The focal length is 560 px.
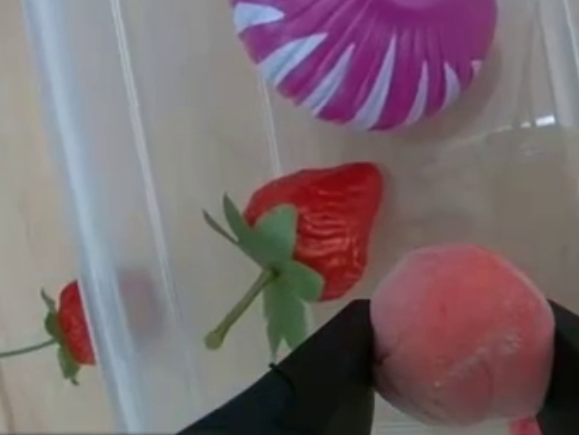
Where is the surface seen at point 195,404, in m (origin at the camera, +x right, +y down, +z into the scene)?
(-0.027, 0.056, 0.171)

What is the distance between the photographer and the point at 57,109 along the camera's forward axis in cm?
18.5

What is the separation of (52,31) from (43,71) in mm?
12

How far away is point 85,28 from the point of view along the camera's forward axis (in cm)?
17.9

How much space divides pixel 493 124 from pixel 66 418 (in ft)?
0.53

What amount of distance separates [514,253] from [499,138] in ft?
0.10

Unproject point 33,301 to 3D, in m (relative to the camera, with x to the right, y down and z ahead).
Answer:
(-0.080, 0.027, 0.194)

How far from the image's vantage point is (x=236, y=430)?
0.196 ft

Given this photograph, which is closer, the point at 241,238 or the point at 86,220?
the point at 241,238

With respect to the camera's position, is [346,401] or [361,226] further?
[361,226]

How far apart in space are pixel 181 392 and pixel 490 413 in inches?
4.42

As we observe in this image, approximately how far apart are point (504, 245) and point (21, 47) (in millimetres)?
158

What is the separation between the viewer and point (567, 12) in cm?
12.2

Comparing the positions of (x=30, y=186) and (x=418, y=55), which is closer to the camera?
(x=418, y=55)

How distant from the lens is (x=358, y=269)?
0.399ft

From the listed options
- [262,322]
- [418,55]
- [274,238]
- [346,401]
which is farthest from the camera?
[262,322]

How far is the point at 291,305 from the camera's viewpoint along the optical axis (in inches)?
4.87

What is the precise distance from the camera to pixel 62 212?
187mm

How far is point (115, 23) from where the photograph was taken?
174 millimetres

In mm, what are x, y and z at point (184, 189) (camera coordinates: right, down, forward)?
(-29, -8, 168)

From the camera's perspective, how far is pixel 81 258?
0.591 ft

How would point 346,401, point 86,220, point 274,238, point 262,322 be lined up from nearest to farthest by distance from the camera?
point 346,401, point 274,238, point 262,322, point 86,220

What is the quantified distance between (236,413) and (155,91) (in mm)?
125
